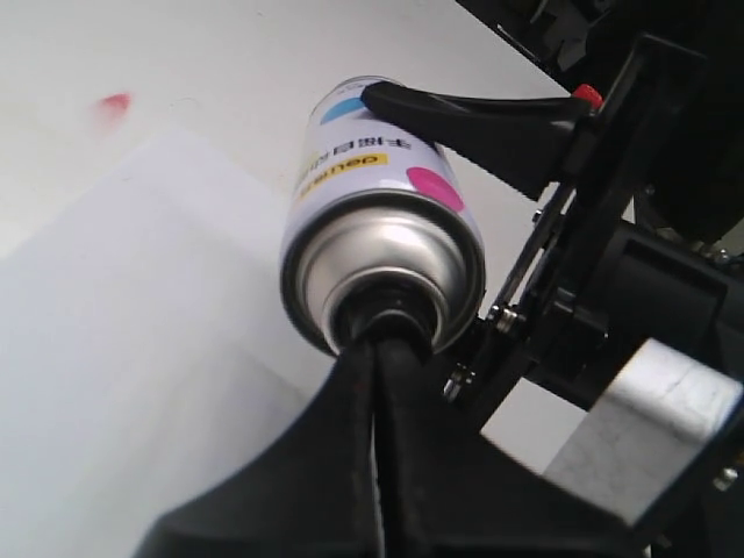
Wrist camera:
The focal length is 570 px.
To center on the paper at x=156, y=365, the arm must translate left.
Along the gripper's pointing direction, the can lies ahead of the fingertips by 3.7 centimeters.
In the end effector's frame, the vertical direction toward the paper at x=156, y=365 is down.
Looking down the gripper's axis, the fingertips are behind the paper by 11.9 centimeters.
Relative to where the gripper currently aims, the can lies 0.1 centimeters right and 3.0 centimeters up.
